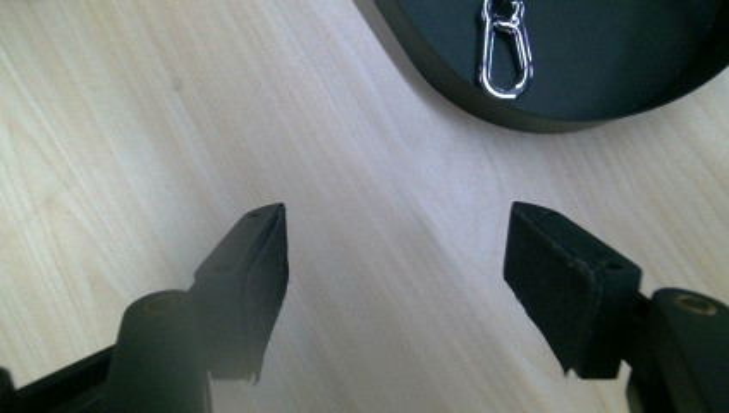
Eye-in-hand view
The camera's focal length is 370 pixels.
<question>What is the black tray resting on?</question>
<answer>A light wood-grain surface</answer>
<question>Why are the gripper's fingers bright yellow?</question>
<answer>They aren't yellow; they're black.</answer>
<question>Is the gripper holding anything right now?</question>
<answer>No, its jaws are open with nothing between them.</answer>
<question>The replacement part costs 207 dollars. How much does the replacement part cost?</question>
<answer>The replacement part costs 207 dollars.</answer>
<question>Looking at this photo, what's the depth of the silver carabiner clip at (x=504, y=54)? In metres, please. Format: JSON</question>
<answer>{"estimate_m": 0.169}</answer>
